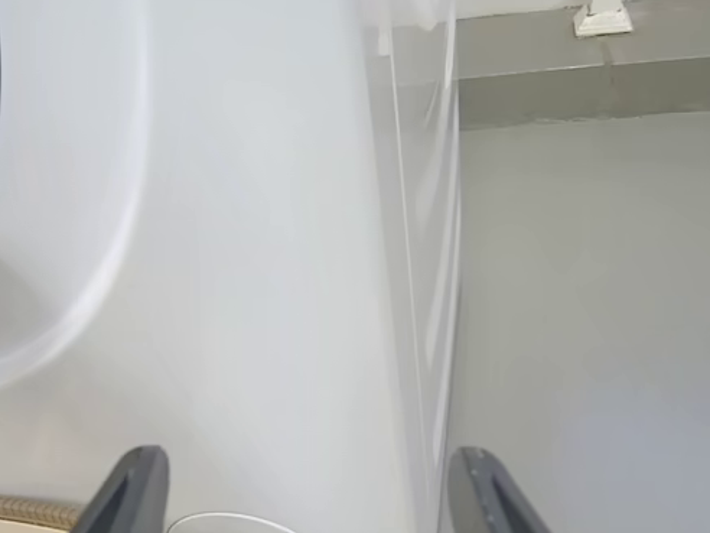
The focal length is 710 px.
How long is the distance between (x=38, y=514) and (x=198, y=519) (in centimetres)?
10.1

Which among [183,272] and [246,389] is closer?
[183,272]

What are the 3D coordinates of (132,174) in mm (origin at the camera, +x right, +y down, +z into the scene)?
(-85, -35, 268)

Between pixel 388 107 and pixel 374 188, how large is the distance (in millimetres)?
30

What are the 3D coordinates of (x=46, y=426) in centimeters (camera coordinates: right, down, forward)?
(-16.9, 8.8, 36.9)

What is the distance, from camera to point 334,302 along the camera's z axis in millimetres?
290

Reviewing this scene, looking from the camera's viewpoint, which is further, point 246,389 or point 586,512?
point 586,512

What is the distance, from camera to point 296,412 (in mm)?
334

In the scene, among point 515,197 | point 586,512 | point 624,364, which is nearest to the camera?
point 586,512

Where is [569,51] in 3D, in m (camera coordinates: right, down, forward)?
(0.272, -0.272, 0.973)

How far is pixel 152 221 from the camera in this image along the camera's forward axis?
0.275m

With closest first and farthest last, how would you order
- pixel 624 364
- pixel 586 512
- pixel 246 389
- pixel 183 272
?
1. pixel 183 272
2. pixel 246 389
3. pixel 586 512
4. pixel 624 364

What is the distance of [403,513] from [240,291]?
166 mm

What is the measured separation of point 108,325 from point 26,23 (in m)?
0.129

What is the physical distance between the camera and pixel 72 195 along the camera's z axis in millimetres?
294

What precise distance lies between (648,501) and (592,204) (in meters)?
0.401

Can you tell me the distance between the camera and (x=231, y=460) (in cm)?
36.3

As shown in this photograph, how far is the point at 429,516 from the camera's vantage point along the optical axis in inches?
16.41

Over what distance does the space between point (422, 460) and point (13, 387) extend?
22.3cm

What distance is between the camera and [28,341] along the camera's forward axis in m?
0.341

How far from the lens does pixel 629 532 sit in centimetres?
50.0

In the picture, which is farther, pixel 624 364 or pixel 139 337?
pixel 624 364

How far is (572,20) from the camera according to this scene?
3.414 ft
